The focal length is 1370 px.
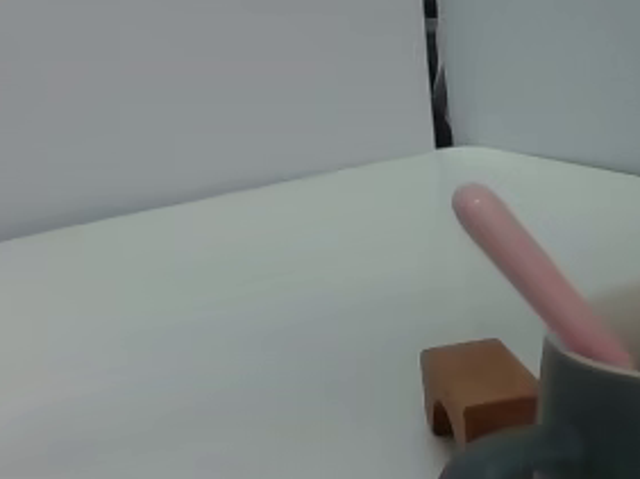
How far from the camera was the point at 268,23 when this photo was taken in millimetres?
952

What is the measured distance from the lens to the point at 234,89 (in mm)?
952

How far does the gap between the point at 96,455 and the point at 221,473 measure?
2.20 inches

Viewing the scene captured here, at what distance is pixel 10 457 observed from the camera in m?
0.518

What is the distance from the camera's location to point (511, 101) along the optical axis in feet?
3.152

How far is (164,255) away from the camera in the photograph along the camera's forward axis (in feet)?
2.630

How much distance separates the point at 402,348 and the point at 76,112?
39.5 centimetres

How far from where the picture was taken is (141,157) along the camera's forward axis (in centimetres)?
93.3

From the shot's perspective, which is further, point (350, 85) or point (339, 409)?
point (350, 85)

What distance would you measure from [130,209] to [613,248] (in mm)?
361

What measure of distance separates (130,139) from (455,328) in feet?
1.259

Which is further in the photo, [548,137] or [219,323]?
[548,137]

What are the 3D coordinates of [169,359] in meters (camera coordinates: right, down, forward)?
(-0.066, 0.053, 0.611)

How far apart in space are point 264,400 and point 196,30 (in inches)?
17.25

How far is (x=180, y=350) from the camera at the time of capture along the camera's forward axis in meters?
0.624

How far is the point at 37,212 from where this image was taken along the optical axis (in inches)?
35.84

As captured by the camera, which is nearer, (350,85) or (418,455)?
(418,455)

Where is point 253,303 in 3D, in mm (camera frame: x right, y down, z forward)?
(-33, 32, 685)

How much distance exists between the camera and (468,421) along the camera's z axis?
0.441 metres

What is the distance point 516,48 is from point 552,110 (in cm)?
5.1

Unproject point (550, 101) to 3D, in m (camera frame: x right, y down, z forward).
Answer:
(0.156, -0.094, 0.922)
